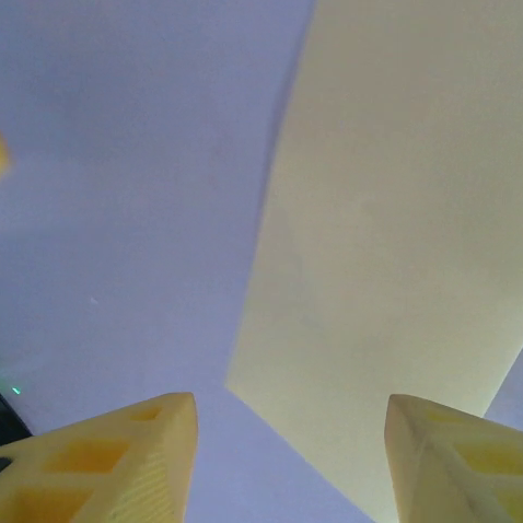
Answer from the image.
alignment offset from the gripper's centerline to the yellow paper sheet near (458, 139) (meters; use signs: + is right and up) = (0.048, 0.048)
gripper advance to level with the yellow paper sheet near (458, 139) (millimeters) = 57
